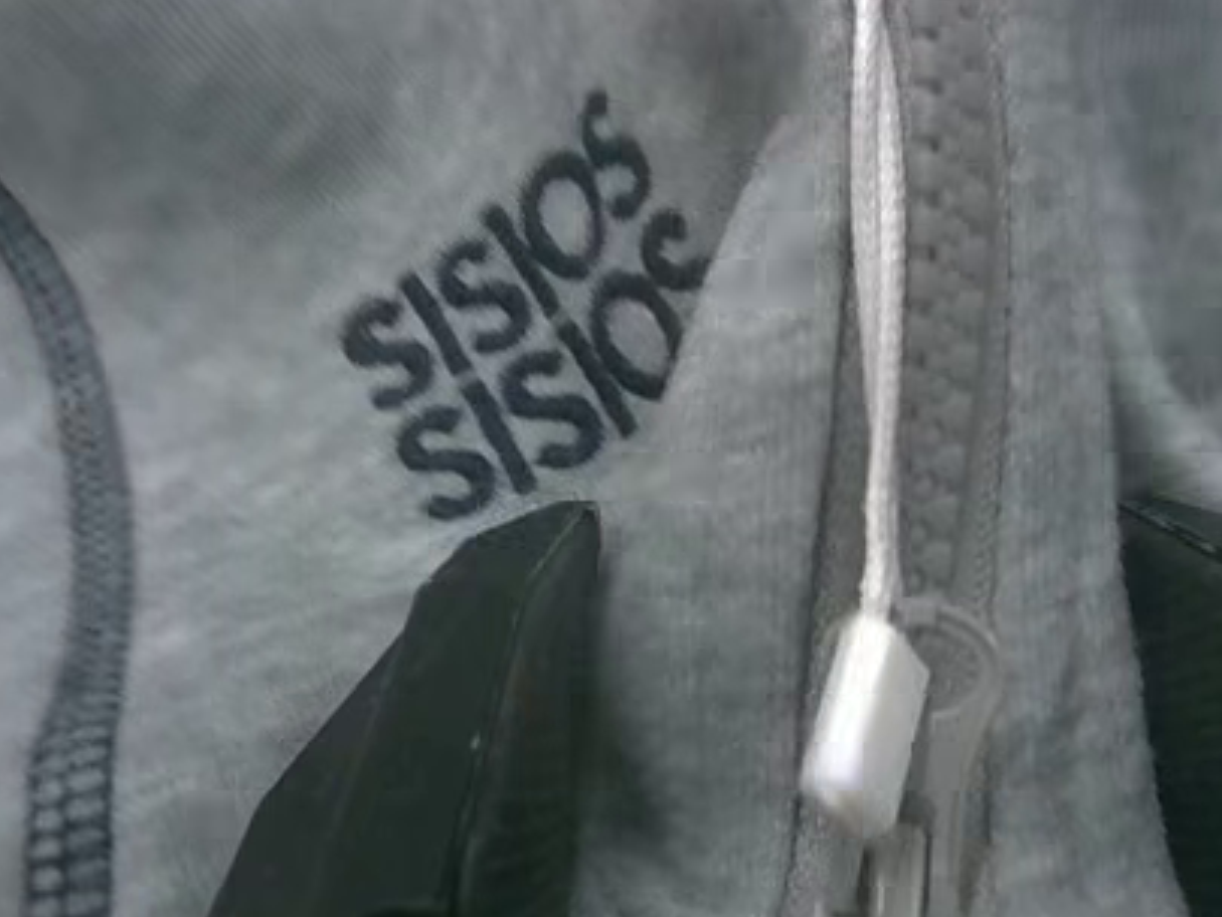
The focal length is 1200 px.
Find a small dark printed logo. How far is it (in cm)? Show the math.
Pixel: (514, 354)
Endpoints: (397, 457), (670, 209)
Size in pixels = √((670 − 397)² + (457 − 209)²) = 369 px
Physical size ≈ 3.4 cm
Depth = focal length × physical size / size in pixels = 1200 × 3.4 / 369 = 11.1 cm
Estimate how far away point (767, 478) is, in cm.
8.8
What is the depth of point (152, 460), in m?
0.11
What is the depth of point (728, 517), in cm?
8.9
